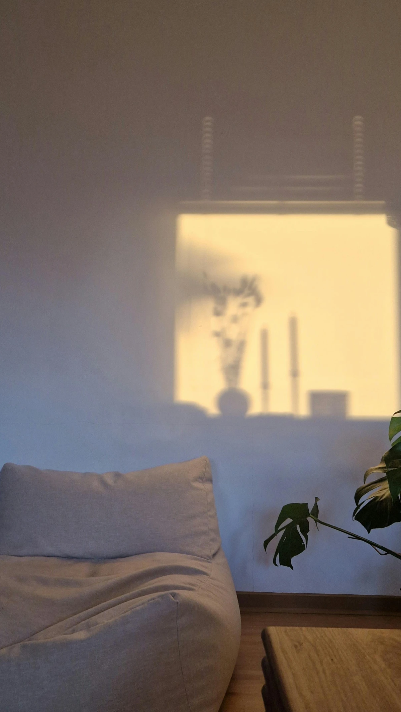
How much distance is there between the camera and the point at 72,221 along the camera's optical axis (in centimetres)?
272

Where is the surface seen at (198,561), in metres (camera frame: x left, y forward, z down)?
(0.01, 2.12, 0.77)

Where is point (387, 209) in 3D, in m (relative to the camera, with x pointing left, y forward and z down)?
(-0.87, 2.69, -0.68)

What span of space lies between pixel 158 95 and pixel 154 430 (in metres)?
1.60

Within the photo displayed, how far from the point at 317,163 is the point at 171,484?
1621 millimetres

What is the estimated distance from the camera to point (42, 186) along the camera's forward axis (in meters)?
2.74

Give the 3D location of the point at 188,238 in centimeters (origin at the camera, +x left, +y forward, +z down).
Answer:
(6, 270, -55)

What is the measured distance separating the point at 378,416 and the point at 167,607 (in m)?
1.46

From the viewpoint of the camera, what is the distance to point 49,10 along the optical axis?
281cm

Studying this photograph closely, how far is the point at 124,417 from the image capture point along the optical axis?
2638mm

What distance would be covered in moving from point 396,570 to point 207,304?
1.48m

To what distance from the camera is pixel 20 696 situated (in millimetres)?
1409

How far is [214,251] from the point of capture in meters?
2.69

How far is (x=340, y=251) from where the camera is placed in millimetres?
2678

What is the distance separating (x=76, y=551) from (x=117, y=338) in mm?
960

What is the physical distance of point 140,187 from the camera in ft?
8.92

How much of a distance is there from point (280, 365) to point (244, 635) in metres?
1.15

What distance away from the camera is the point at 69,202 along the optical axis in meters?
2.73
